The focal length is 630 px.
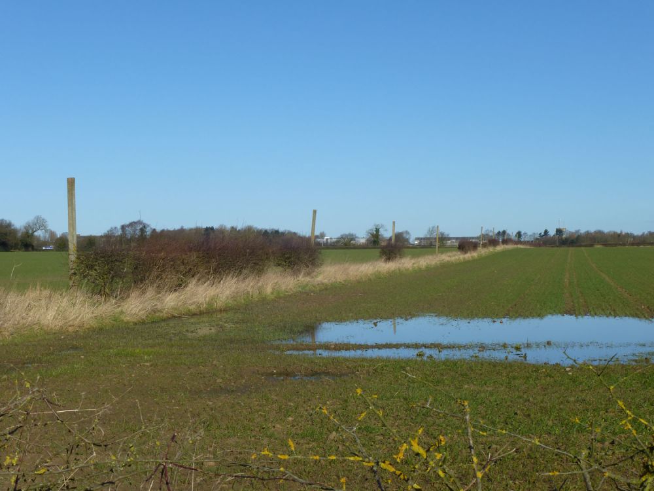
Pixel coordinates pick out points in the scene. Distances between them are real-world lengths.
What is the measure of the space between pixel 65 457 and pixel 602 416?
5783 millimetres

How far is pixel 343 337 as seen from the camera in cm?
1542

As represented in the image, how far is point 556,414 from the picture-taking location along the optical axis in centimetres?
761

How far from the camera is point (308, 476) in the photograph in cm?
572

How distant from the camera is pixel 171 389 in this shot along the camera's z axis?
9289 millimetres

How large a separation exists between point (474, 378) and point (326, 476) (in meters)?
4.84

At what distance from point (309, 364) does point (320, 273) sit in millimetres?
22049

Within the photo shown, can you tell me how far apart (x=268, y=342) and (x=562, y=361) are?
247 inches

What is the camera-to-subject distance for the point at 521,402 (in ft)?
27.1

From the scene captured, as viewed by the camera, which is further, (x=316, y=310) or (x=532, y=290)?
(x=532, y=290)

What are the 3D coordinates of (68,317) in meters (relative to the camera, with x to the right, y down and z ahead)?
(-6.52, 1.81, 16.05)

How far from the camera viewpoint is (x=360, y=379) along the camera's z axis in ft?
32.6

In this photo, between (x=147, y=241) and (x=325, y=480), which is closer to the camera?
(x=325, y=480)

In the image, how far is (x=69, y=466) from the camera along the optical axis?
10.5 feet

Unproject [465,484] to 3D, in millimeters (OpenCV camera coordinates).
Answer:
(1168, 2003, 5332)

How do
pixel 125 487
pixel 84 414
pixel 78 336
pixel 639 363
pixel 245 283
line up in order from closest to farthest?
1. pixel 125 487
2. pixel 84 414
3. pixel 639 363
4. pixel 78 336
5. pixel 245 283

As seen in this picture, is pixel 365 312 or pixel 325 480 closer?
pixel 325 480

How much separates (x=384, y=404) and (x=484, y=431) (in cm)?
150

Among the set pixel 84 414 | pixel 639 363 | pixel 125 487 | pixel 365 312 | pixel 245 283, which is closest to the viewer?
pixel 125 487

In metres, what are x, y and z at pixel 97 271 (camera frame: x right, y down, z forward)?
(-7.05, 0.79, 19.47)

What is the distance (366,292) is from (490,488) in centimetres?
2193

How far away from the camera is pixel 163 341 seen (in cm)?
1440

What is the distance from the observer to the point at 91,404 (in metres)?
8.30
